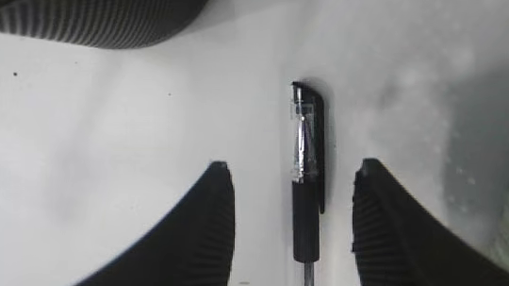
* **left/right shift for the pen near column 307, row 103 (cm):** right by 0.7
